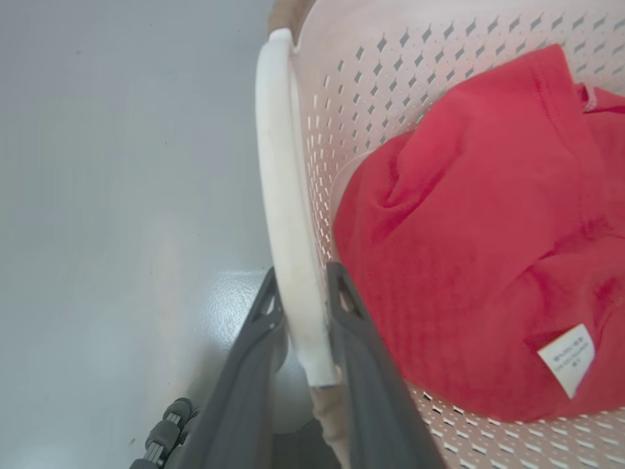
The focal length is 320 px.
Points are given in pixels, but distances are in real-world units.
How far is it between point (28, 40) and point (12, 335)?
340 mm

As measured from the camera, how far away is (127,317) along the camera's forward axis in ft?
1.142

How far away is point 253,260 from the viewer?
0.353 metres

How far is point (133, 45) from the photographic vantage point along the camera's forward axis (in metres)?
0.372

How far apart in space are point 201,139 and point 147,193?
8.5cm

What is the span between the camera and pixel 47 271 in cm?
33.7

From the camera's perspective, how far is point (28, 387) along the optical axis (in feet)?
1.123

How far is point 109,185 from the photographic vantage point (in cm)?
35.0

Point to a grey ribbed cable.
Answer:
(163, 432)

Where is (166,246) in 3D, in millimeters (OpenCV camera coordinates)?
(-160, 13, 349)

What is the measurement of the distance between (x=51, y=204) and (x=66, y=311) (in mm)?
118

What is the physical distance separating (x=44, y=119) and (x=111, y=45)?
11.4 cm

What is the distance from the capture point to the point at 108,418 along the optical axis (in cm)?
34.9

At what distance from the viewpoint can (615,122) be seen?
18.0cm

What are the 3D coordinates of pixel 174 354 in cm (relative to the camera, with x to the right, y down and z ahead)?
(-15.5, 13.4, 35.2)
